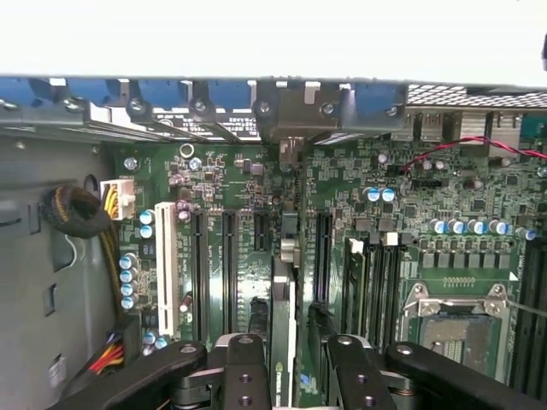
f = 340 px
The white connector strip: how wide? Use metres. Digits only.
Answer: 0.013
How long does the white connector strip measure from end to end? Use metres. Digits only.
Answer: 0.088
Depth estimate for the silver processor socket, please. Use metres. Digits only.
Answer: 0.232
